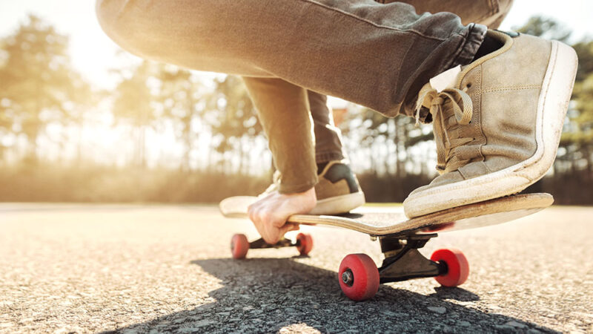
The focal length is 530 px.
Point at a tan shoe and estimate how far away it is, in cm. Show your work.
Position in the image: (496, 122)
Edges: (416, 216), (557, 41)
Span in pixels = √((557 − 416)² + (216 − 41)²) = 225 px
Real span ≈ 30.1 cm
Depth = focal length × real span / span in pixels = 530 × 30.1 / 225 = 70.9 cm
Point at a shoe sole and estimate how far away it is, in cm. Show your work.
Position in the image: (524, 168)
Edges: (417, 216), (577, 60)
Span in pixels = √((577 − 417)² + (216 − 60)²) = 223 px
Real span ≈ 28.9 cm
Depth = focal length × real span / span in pixels = 530 × 28.9 / 223 = 68.7 cm
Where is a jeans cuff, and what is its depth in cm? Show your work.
Position in the image: (471, 44)
Edges: (453, 67), (482, 24)
Span in pixels = √((482 − 453)² + (67 − 24)²) = 52 px
Real span ≈ 7.0 cm
Depth = focal length × real span / span in pixels = 530 × 7.0 / 52 = 71.3 cm
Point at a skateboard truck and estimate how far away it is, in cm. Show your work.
Position in the image: (260, 243)
Edges: (230, 246), (312, 243)
Span in pixels = √((312 − 230)² + (246 − 243)²) = 82 px
Real span ≈ 20.6 cm
Depth = focal length × real span / span in pixels = 530 × 20.6 / 82 = 133.1 cm
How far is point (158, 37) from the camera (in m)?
0.823
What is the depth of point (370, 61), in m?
0.732
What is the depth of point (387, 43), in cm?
72.2
